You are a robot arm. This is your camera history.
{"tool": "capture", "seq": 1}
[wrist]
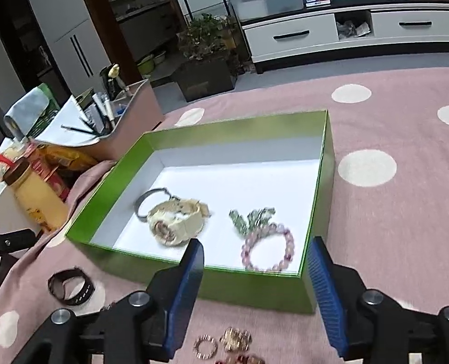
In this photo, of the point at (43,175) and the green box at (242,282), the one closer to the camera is the green box at (242,282).
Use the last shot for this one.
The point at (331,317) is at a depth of 2.9in.
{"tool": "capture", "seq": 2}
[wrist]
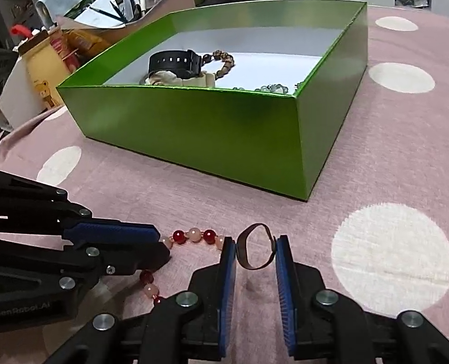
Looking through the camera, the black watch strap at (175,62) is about 9.4in away.
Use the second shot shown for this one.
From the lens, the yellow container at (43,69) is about 14.9in away.
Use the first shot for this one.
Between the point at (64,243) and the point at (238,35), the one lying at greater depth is the point at (238,35).
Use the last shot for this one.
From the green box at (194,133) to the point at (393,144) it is 5.6in.
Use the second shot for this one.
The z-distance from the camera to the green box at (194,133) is 6.9in.
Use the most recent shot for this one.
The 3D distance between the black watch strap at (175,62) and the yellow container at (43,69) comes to 12.3in.
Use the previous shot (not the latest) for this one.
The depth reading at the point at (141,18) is 116.3in.
